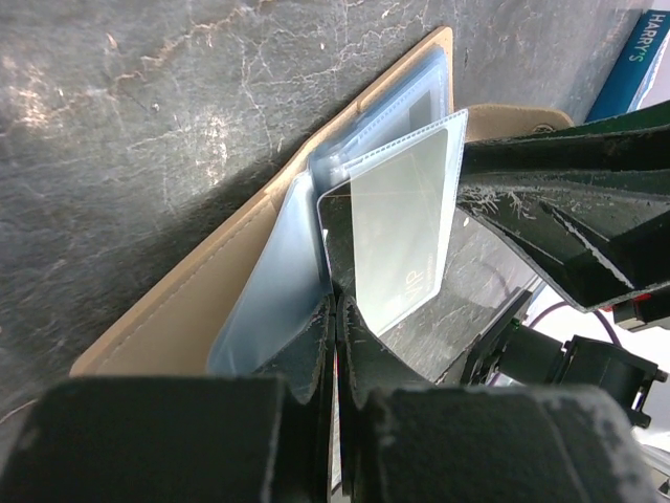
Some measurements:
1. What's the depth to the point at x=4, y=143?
6.4 cm.
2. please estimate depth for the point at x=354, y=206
12.7 cm.
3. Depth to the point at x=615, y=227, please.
15.1 cm.
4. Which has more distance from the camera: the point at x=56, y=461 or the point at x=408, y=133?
The point at x=408, y=133.
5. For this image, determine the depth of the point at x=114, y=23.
7.0 cm.
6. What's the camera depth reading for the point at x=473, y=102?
19.8 cm.
